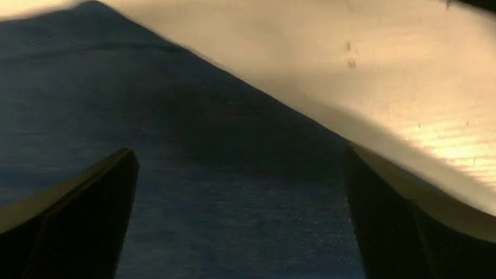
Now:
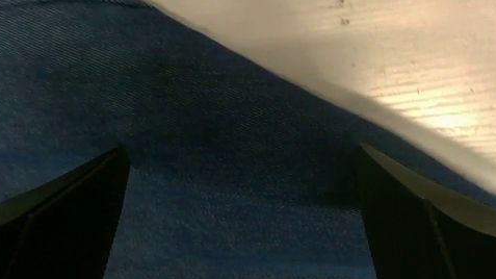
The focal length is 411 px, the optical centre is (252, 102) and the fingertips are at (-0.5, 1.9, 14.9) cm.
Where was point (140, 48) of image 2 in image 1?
[178, 83]
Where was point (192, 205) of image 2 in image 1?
[219, 223]
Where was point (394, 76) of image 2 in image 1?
[397, 112]
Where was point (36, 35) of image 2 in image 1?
[94, 73]
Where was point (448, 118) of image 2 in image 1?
[448, 149]
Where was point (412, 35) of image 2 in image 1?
[411, 77]
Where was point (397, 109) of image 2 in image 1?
[401, 141]
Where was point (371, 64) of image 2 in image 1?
[376, 100]
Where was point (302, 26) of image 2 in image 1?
[314, 66]
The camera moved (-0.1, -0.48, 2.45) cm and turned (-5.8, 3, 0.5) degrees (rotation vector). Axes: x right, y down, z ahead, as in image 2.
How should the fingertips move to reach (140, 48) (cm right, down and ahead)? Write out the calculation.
Match in image 1: (178, 83)
Lens distortion: small
Corrected for the turn = (178, 83) rotated by (5.8, -3, -0.5) degrees = (154, 41)
Shift in x = 154 − 140 = 14 px
Pixels from centre = 154 − 252 = -98 px
Depth = (focal length × move right − pixels from centre × move ahead) ÷ shift = (411 × (-0.1) − (-98) × 2.45) ÷ 14 = (-41.1 − (-240.1)) ÷ 14 = 199 ÷ 14 = 14.2 cm
Right of the camera = (x − centre x) × depth ÷ focal length = (140 − 252) × 14.2 ÷ 411 = -3.9 cm
Down from the camera = (y − centre y) × depth ÷ focal length = (48 − 102) × 14.2 ÷ 411 = -1.9 cm
Offset = (right, down, depth) − fingertips = (-3.9, -1.9, 14.2) − (-0.5, 1.9, 14.9) = (-3.4, -3.8, -0.7) cm
Between the fingers? no
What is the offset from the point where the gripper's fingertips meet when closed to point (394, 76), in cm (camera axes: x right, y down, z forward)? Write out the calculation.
Match in image 1: (397, 112)
Lens distortion: small
Corrected for the turn = (397, 112) rotated by (5.8, -3, -0.5) degrees = (373, 69)
Shift in x = 373 − 394 = -21 px
Pixels from centre = 373 − 252 = 121 px
Depth = (focal length × move right − pixels from centre × move ahead) ÷ shift = (411 × (-0.1) − 121 × 2.45) ÷ (-21) = (-41.1 − 296.45) ÷ (-21) = -337.55 ÷ (-21) = 16.1 cm
Right of the camera = (x − centre x) × depth ÷ focal length = (394 − 252) × 16.1 ÷ 411 = 5.6 cm
Down from the camera = (y − centre y) × depth ÷ focal length = (76 − 102) × 16.1 ÷ 411 = -1.0 cm
Offset = (right, down, depth) − fingertips = (5.6, -1.0, 16.1) − (-0.5, 1.9, 14.9) = (6.1, -2.9, 1.2) cm
Between the fingers? no
